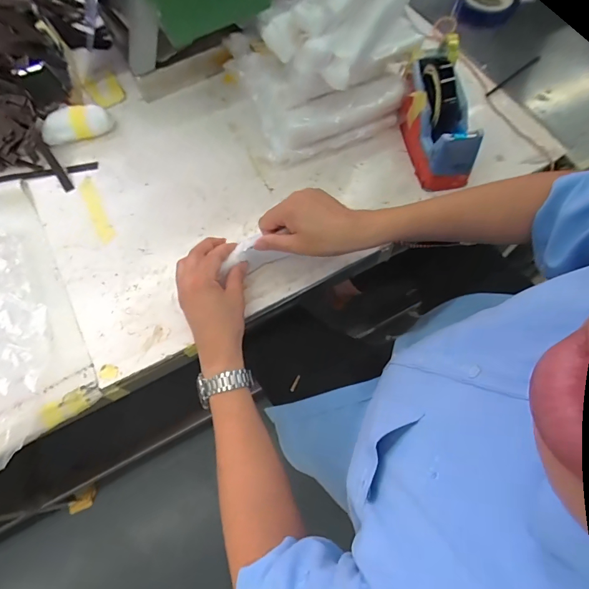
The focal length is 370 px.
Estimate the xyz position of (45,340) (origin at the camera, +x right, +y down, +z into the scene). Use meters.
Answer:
(-0.340, 0.063, 0.511)

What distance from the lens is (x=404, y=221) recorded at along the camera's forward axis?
0.451 m

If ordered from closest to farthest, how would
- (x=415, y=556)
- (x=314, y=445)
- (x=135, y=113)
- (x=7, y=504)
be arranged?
1. (x=415, y=556)
2. (x=314, y=445)
3. (x=135, y=113)
4. (x=7, y=504)

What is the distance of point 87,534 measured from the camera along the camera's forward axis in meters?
1.093

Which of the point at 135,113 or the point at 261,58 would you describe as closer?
the point at 261,58

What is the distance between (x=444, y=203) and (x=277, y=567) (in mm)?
416

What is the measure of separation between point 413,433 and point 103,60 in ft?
2.833

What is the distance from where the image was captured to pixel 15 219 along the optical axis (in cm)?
58.5

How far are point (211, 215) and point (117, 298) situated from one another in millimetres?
186

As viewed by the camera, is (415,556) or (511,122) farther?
(511,122)

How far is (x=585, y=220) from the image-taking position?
35.6 centimetres

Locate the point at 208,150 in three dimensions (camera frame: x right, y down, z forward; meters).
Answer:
(-0.148, -0.248, 0.646)

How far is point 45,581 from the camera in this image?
1.069m

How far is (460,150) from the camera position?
1.699 feet

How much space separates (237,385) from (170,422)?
2.711 ft

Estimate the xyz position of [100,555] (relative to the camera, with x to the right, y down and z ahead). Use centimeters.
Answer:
(-56.3, 75.7, 108.5)

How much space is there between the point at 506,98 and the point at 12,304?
85.3cm

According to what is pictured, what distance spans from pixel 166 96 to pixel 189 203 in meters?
0.258

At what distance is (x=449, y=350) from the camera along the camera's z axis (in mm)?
362

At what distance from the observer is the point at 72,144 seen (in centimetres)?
65.0

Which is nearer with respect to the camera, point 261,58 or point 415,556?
point 415,556

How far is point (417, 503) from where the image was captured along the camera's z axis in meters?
0.233

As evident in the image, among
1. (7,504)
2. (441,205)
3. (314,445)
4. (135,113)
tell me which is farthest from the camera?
(7,504)
